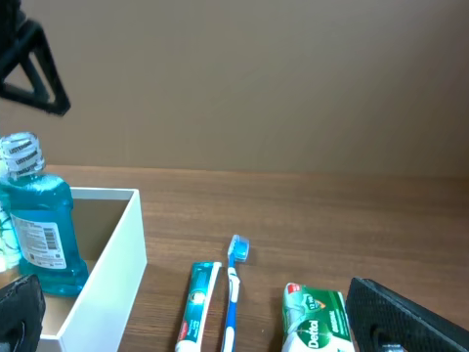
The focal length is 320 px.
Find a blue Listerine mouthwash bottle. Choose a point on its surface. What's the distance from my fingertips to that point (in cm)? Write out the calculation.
Where the fingertips would meet: at (202, 291), depth ≈ 9.5 cm
Blue Listerine mouthwash bottle: at (33, 191), depth ≈ 28.2 cm
Ahead = object depth - fingertip depth = 28.2 - 9.5 = 18.7 cm
Right of the fingertips ≈ -15.1 cm
Down from the fingertips ≈ -2.0 cm
Straight-line distance = √(ahead² + right² + down²) = √(18.7² + (-15.1)² + (-2.0)²) = 24.1 cm
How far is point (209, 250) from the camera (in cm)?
41.1
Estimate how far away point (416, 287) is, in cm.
34.7
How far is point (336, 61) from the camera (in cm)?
52.2
